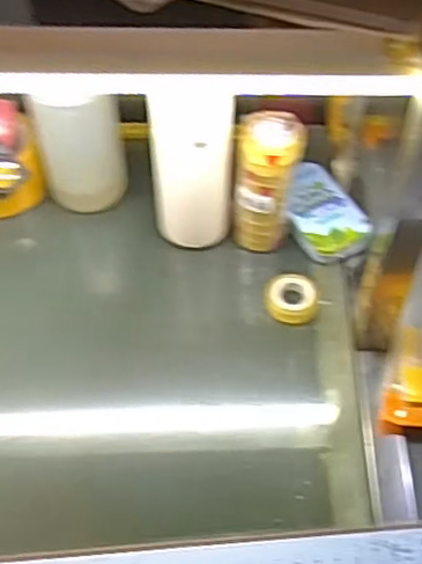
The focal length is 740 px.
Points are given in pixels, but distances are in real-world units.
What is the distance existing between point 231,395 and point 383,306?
154mm

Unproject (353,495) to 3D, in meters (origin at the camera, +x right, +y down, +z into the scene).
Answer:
(0.112, 0.167, 0.570)

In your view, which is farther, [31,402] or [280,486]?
[31,402]

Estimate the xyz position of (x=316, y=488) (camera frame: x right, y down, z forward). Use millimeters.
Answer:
(83, 163, 575)

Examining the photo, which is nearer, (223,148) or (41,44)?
(41,44)

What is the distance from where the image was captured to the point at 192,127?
0.626m

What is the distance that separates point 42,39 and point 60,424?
31.3 cm

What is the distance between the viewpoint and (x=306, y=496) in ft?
1.875

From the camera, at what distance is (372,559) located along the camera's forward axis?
1.768 feet

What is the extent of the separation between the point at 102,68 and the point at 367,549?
0.417m

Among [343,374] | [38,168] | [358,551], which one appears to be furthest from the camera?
[38,168]

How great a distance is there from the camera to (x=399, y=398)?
608 mm

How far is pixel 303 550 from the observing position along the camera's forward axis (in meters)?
0.543

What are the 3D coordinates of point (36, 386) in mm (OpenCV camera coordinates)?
(-156, 93, 664)

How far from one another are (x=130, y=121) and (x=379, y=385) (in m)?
0.332

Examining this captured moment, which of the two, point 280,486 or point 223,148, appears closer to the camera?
point 280,486

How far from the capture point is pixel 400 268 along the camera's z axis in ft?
1.838

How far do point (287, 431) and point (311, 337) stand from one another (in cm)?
9.8

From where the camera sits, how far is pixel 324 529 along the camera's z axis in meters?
0.555

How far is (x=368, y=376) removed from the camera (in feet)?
2.062

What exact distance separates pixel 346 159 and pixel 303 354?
249mm

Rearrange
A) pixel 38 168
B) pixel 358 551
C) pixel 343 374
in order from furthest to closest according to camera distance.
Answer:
1. pixel 38 168
2. pixel 343 374
3. pixel 358 551

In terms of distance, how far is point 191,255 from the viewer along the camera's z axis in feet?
2.407
